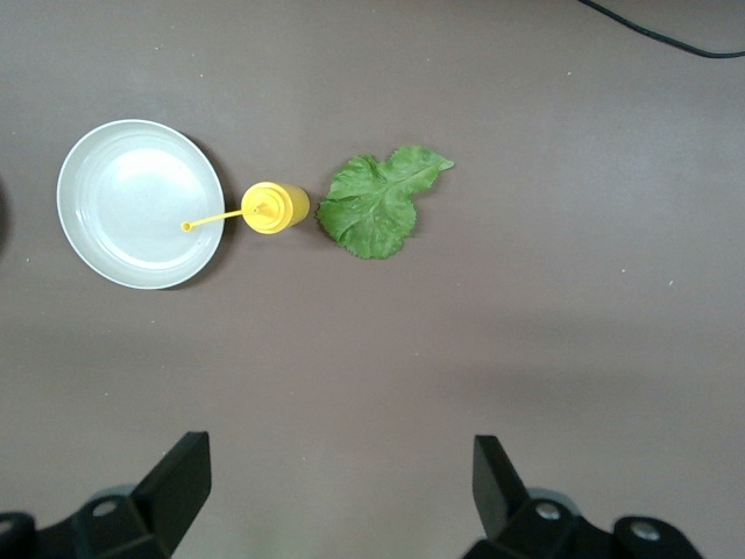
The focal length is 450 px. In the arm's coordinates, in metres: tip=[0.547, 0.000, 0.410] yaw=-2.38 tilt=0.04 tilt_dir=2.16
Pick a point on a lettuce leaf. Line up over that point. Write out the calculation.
Lettuce leaf: at (366, 212)
Going straight down, the gripper lands at: (365, 279)
Offset right in the picture: about 0.002 m
Offset up in the picture: about 0.084 m
Picture right, in the arm's axes = (cos(yaw), sin(yaw)) = (cos(-2.38), sin(-2.38)) = (-0.724, -0.690)
Picture up, in the arm's axes = (-sin(yaw), cos(yaw)) = (0.690, -0.724)
Move = offset right * picture right + offset up * picture up = 0.002 * (-0.724, -0.690) + 0.084 * (0.690, -0.724) = (0.057, -0.062) m
Target = tip + move = (0.547, 0.000) + (0.057, -0.062) = (0.604, -0.062) m
Length of the move = sqrt(0.057^2 + (-0.062)^2) = 0.084 m
Lined up to begin with (within 0.02 m)? 0.084 >= 0.02, so no
